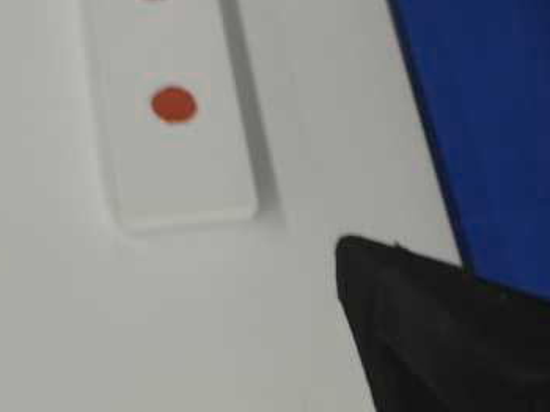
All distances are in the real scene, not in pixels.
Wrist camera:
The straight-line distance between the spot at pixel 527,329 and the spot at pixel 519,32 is 15.4 inches.
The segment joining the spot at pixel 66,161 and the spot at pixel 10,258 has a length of 1.9 inches.
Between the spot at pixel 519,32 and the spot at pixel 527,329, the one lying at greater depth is the spot at pixel 519,32.
